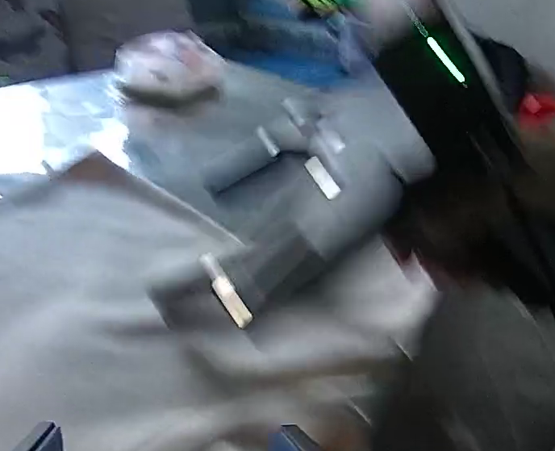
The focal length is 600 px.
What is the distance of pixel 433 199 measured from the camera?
0.816ft

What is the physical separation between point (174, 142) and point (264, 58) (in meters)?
1.992

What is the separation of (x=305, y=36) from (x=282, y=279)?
2373 millimetres

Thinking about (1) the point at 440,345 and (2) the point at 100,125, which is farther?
(2) the point at 100,125

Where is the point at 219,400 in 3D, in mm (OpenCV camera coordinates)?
(-24, 76, 252)

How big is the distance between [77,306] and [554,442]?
257mm

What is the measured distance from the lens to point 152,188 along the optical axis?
0.416 meters

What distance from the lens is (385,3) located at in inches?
8.54

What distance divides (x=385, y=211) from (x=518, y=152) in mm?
61

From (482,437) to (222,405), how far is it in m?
0.126

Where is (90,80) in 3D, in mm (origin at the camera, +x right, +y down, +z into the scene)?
(-231, -189, 725)

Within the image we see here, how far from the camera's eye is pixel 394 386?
286 millimetres

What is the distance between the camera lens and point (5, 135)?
525 millimetres

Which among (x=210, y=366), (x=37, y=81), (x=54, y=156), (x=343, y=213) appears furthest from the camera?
(x=37, y=81)

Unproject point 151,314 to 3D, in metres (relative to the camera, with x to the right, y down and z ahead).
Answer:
(-0.065, 0.046, 0.302)

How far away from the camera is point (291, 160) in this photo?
0.315m

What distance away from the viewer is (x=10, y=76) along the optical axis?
5.959 ft

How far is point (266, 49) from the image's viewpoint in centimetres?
262.6

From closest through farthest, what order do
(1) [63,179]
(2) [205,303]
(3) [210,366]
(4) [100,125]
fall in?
(3) [210,366] < (2) [205,303] < (1) [63,179] < (4) [100,125]

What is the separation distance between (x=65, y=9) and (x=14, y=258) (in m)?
1.949

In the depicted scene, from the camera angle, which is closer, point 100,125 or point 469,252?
point 469,252

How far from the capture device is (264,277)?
247 mm

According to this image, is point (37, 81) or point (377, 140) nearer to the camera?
point (377, 140)
